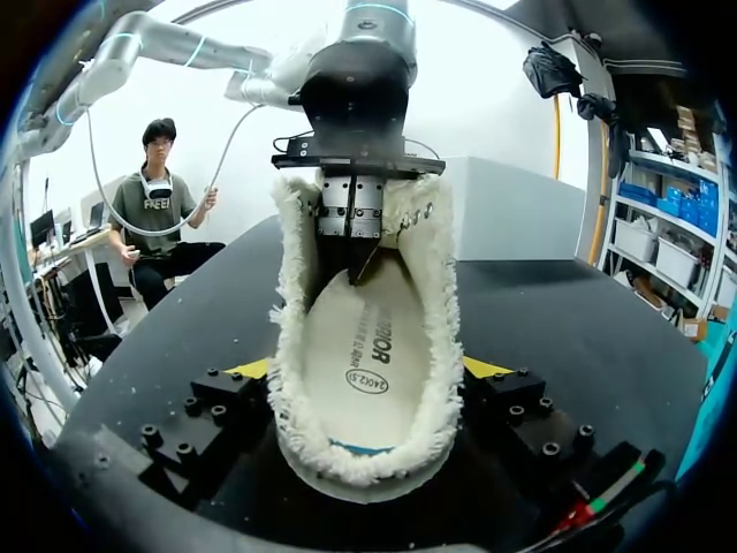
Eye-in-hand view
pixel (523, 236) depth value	32 centimetres.
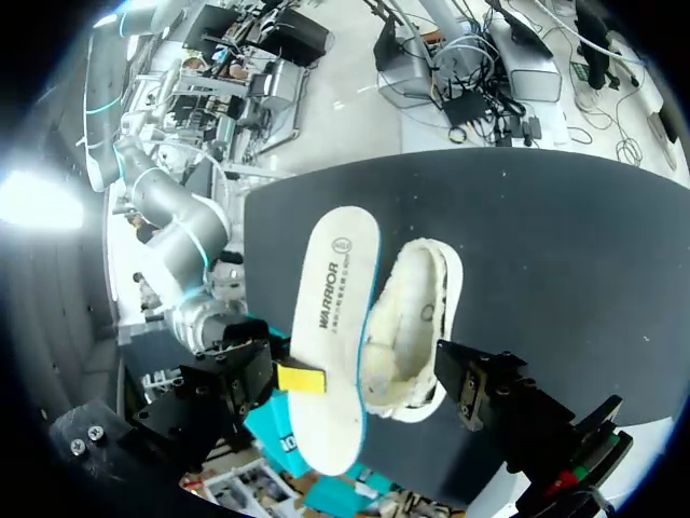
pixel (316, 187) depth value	42 centimetres.
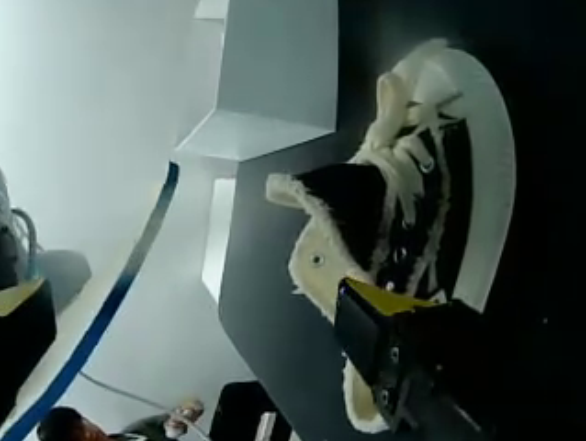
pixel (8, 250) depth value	29 centimetres.
